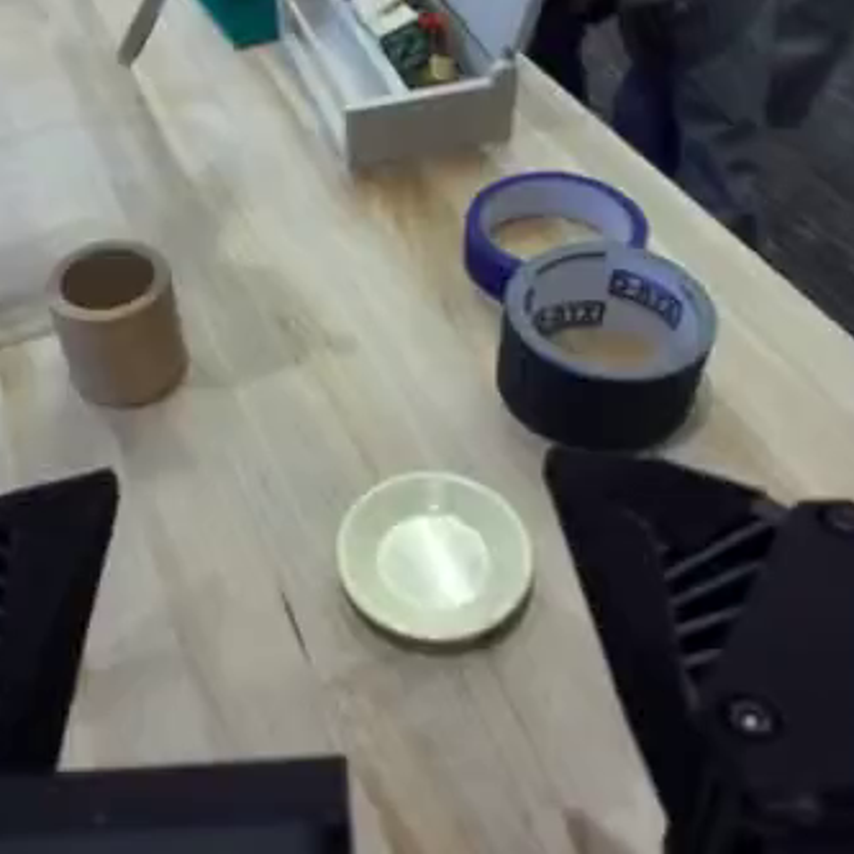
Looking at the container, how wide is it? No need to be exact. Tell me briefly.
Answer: A gripper closing on the container needs an opening of about 5 centimeters.
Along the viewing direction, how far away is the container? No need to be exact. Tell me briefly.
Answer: From the lens, the container is about 42 centimeters away.
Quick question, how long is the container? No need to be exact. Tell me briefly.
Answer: The longest visible dimension of the container is 8 centimeters.
